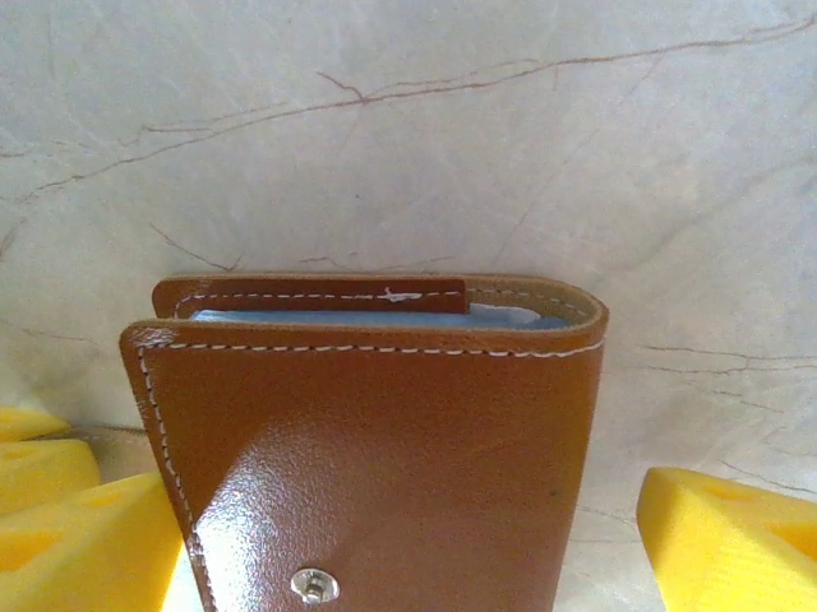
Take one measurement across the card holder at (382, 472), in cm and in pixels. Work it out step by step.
Physical span ≈ 7.1 cm
Edges: (149, 442), (587, 442)
Apparent span = 587 − 149 = 438 px
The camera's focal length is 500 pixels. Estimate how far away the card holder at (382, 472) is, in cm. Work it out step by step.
Depth = focal length × physical span ÷ apparent span = 500 × 7.1 ÷ 438 = 8.1 cm
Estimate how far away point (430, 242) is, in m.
0.085
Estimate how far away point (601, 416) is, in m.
0.097
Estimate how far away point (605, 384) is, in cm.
9.3
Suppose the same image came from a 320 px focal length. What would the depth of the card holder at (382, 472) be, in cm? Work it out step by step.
Depth = focal length × physical span ÷ apparent span = 320 × 7.1 ÷ 438 = 5.2 cm
